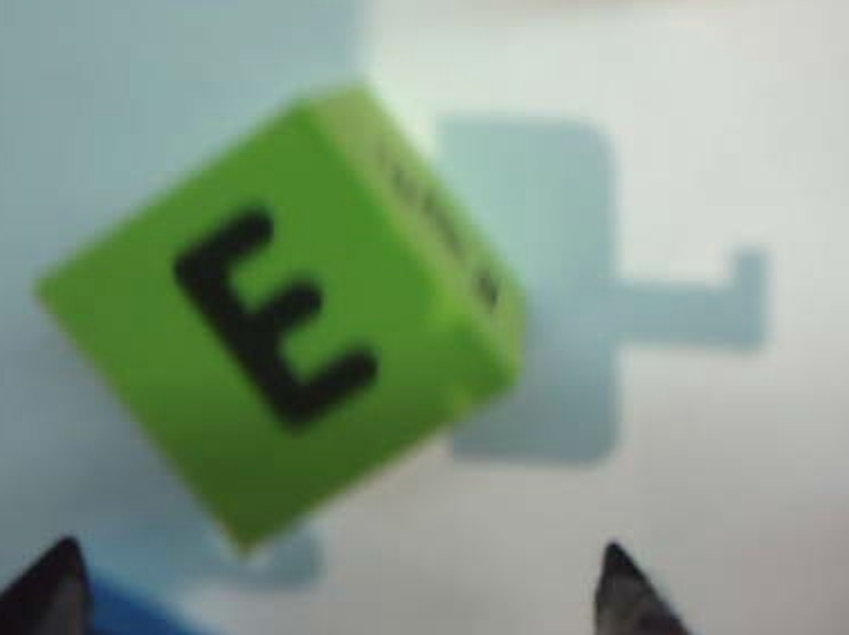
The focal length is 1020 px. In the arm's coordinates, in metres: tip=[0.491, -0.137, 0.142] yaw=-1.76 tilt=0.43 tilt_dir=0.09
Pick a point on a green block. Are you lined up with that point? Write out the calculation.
Green block: pixel (306, 310)
Going straight down, the gripper lands at: (410, 421)
Offset right in the picture ~ -0.015 m
Offset up in the picture ~ 0.014 m
Picture right, in the arm's axes = (cos(yaw), sin(yaw)) = (cos(-1.76), sin(-1.76)) = (-0.188, -0.982)
Picture up, in the arm's axes = (-sin(yaw), cos(yaw)) = (0.982, -0.188)
Move = offset right * picture right + offset up * picture up = -0.015 * (-0.188, -0.982) + 0.014 * (0.982, -0.188) = (0.017, 0.012) m
New position = tip + move = (0.491, -0.137) + (0.017, 0.012) = (0.508, -0.125) m
Length of the move = sqrt(0.017**2 + 0.012**2) = 0.021 m
Lined up (within 0.02 m)? 0.021 >= 0.02, so no
